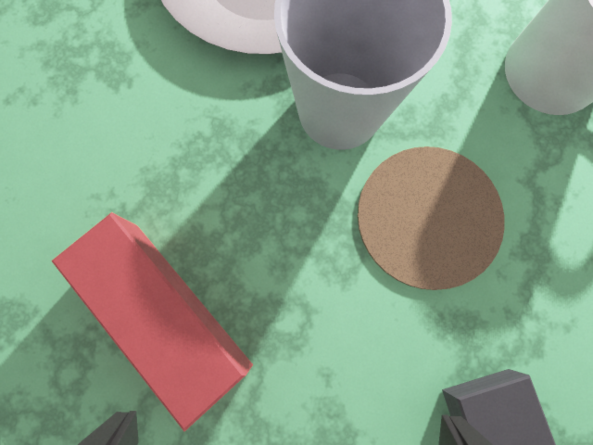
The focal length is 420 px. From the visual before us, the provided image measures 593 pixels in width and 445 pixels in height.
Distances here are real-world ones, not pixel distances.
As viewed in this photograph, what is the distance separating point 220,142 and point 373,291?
0.477 feet

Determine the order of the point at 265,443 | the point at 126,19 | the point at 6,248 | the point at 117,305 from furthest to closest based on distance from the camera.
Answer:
the point at 126,19 → the point at 6,248 → the point at 265,443 → the point at 117,305

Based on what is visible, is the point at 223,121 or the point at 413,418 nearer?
the point at 413,418

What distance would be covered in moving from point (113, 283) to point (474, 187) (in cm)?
23.3

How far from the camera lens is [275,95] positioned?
0.296 m

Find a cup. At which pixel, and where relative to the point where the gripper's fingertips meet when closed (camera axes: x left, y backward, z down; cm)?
[357,60], offset (-4.3, -17.0, -16.4)

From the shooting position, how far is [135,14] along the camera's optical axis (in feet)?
1.013

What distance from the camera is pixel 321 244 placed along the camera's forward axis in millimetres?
276

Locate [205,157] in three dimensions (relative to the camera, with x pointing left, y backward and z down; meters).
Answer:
(0.063, -0.287, -0.045)

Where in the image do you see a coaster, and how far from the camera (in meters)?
(431,218), 0.275 meters

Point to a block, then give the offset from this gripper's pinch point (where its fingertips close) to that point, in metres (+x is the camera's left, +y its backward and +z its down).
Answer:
(153, 318), offset (0.075, -0.113, -0.003)

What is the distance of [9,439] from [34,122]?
205 mm

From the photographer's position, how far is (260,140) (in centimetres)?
29.0

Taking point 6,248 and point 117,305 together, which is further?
point 6,248

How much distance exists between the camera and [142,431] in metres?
0.252

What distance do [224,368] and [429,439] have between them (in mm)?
135

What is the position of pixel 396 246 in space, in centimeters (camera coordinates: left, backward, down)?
(-6.5, -27.1, 1.5)

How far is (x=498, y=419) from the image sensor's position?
0.230 metres

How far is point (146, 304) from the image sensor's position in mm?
225

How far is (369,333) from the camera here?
0.264 meters
